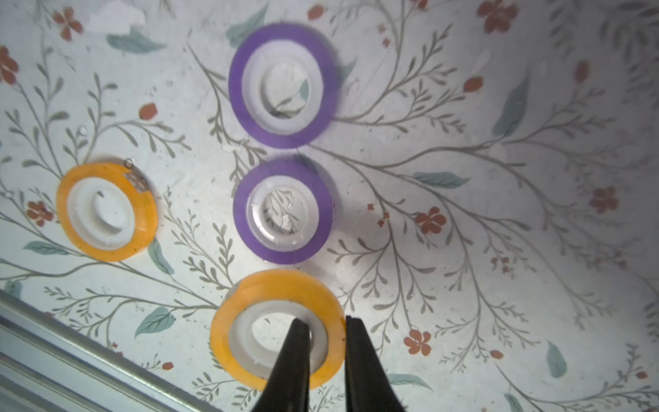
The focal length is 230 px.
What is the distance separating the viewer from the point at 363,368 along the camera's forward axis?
6.8 cm

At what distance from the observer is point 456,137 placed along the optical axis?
120mm

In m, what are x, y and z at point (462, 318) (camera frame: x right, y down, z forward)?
(0.083, 0.067, 0.141)

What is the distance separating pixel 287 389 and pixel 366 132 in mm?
106

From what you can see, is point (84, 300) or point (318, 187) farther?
point (84, 300)

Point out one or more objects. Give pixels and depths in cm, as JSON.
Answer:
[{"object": "gripped orange roll", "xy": [246, 306], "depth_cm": 8.8}]

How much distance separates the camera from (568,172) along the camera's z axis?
12.0 centimetres

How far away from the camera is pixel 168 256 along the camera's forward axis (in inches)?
5.68

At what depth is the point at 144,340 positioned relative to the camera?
15.9 centimetres

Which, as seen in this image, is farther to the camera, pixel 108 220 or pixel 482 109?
pixel 108 220

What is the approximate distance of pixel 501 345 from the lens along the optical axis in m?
0.14

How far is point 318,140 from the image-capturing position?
0.409ft

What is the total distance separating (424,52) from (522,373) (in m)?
0.19

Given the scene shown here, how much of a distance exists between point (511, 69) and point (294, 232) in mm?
136

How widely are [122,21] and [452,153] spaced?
0.18 metres

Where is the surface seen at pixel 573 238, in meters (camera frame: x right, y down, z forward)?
(0.137, 0.019, 0.127)

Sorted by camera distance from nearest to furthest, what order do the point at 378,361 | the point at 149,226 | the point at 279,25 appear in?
the point at 378,361 → the point at 279,25 → the point at 149,226

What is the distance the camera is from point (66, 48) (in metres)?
0.12
